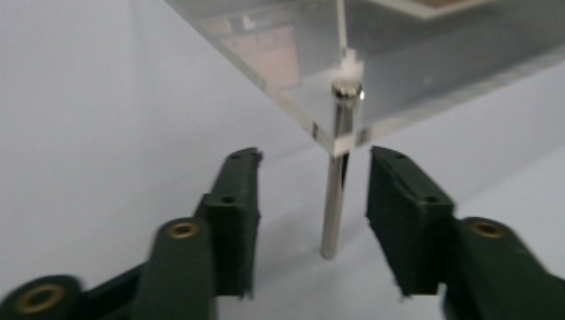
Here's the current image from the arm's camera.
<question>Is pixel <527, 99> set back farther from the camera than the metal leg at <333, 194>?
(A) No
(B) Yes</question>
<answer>B</answer>
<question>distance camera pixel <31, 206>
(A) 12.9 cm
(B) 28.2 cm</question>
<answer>A</answer>
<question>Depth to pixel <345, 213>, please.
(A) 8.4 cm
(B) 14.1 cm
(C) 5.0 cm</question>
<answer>B</answer>
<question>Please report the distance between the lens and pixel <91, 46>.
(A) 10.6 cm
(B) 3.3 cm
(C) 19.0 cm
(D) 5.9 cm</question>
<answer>C</answer>
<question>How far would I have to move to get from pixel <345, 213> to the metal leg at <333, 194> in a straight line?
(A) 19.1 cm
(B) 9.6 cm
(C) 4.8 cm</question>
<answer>C</answer>
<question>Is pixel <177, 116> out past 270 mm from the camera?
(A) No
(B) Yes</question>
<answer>A</answer>
